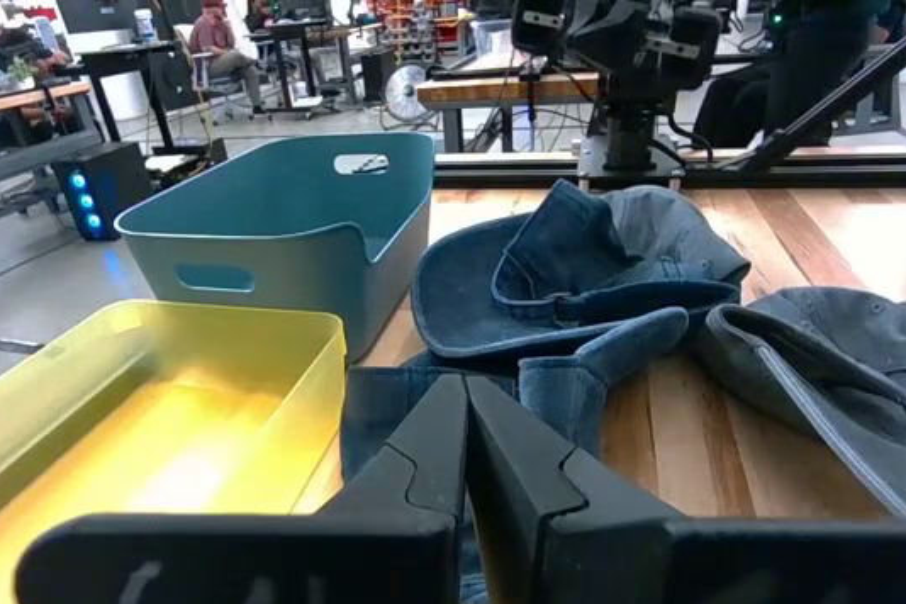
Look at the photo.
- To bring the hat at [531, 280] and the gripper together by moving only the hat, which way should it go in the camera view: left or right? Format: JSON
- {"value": "left"}
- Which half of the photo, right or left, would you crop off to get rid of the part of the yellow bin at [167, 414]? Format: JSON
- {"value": "left"}
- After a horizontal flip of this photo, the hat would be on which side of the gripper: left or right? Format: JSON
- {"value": "left"}
